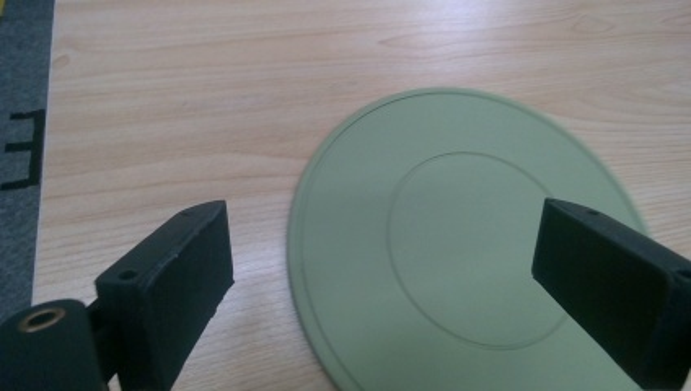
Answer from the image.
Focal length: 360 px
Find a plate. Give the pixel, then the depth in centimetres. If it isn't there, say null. (455, 245), 14.9 centimeters
